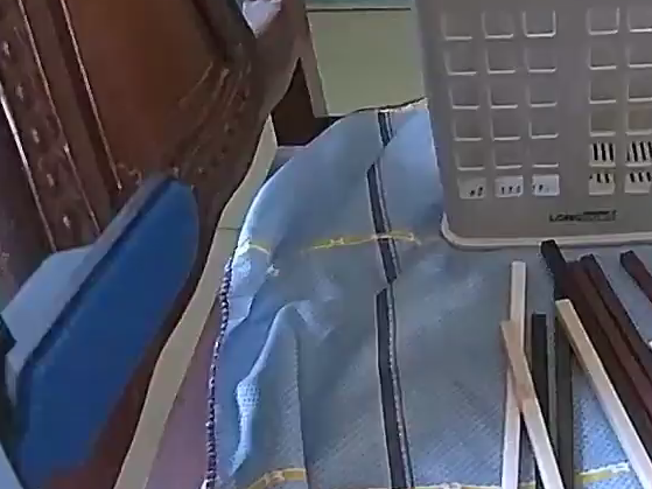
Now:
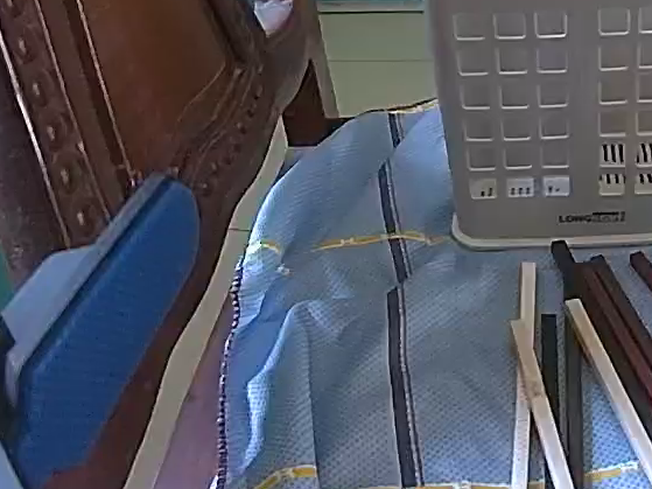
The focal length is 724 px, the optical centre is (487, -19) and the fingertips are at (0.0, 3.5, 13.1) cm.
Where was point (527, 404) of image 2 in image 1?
[517, 405]
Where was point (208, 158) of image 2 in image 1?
[195, 160]
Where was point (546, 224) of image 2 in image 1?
[536, 224]
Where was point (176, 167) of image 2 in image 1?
[173, 168]
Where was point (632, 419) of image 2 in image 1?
[623, 420]
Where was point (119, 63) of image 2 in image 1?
[105, 66]
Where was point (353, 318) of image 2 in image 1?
[343, 319]
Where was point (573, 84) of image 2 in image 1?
[562, 83]
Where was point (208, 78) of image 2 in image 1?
[195, 80]
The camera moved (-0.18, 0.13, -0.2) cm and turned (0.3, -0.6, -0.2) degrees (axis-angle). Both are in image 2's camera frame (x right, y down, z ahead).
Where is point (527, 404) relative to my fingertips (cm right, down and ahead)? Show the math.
Same point in image 1: (517, 405)
Lens distortion: too large to triangulate
Depth by eye ≈ 25.6 cm
Right of the camera ≈ 1.6 cm
Down from the camera ≈ 17.1 cm
From the fingertips = (right, down, depth) − fingertips = (1.6, 17.1, 25.6) − (0.0, 3.5, 13.1) = (1.6, 13.6, 12.5) cm
Is that point where the fingertips would close? no
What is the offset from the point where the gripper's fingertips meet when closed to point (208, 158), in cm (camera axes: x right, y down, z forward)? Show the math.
Same point in image 1: (195, 160)
Lens distortion: too large to triangulate
Depth by eye ≈ 29.5 cm
Right of the camera ≈ -12.3 cm
Down from the camera ≈ 7.8 cm
From the fingertips = (right, down, depth) − fingertips = (-12.3, 7.8, 29.5) − (0.0, 3.5, 13.1) = (-12.3, 4.3, 16.4) cm
Is that point where the fingertips would close? no
